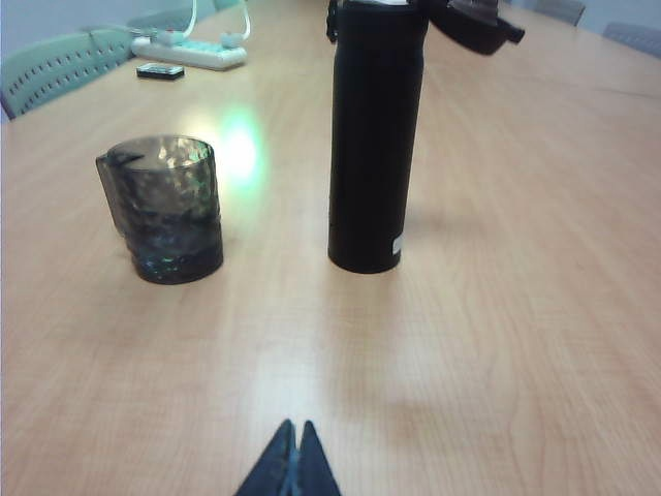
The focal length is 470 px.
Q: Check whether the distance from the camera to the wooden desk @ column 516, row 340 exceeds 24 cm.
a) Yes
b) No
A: a) Yes
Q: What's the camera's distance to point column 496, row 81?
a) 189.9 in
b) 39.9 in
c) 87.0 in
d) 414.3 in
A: b) 39.9 in
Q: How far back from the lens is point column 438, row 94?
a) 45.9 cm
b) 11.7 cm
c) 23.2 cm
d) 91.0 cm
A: d) 91.0 cm
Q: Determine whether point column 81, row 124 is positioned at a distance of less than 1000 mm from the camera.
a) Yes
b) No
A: a) Yes
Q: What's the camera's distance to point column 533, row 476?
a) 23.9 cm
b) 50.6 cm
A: a) 23.9 cm
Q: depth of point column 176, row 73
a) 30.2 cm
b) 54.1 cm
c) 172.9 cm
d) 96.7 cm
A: d) 96.7 cm
